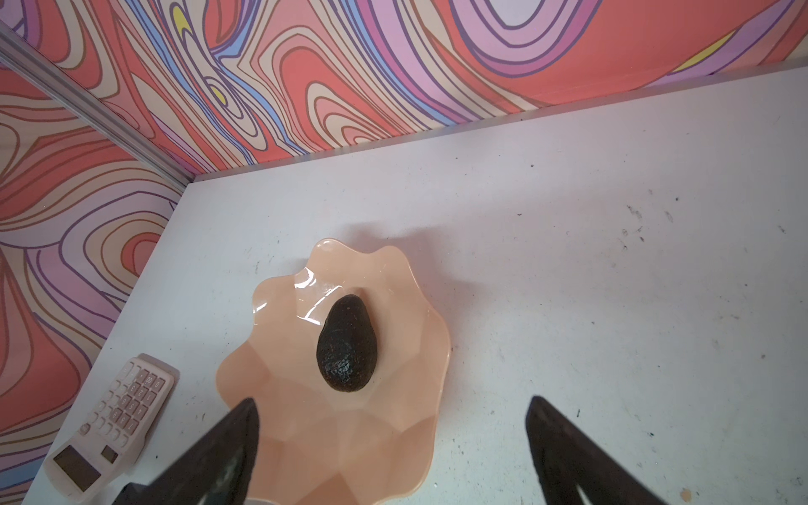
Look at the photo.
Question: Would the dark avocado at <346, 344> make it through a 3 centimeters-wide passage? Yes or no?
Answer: no

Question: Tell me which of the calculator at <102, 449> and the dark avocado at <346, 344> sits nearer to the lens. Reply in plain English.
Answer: Between the calculator at <102, 449> and the dark avocado at <346, 344>, the lens is nearest to the dark avocado.

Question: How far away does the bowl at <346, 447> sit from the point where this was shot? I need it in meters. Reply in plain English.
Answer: Along the camera's viewing axis, the bowl at <346, 447> is 0.280 meters out.

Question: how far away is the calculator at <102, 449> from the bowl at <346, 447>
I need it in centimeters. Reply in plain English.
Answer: The distance of the bowl at <346, 447> from the calculator at <102, 449> is about 36.1 centimeters.

